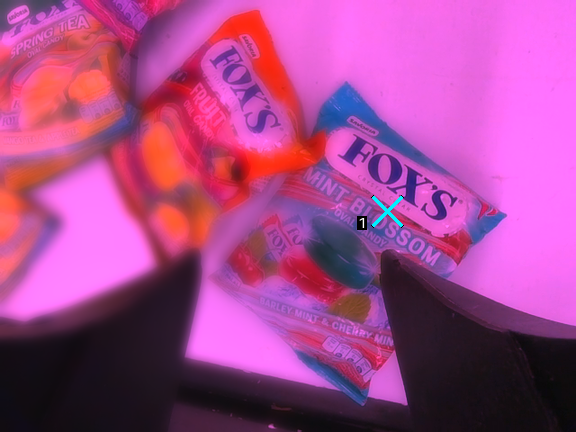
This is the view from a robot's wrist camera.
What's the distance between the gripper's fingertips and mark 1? Approximately 9.0 cm.
